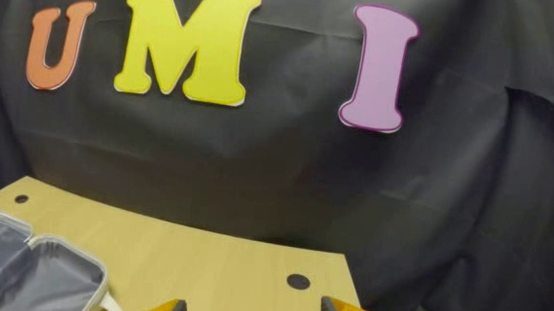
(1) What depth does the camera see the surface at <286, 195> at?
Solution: Approximately 75.6cm
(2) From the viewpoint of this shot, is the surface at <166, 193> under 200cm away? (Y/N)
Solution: Y
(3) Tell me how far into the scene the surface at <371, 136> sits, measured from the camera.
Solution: Approximately 71.8cm
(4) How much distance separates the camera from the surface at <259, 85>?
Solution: Approximately 68.5cm
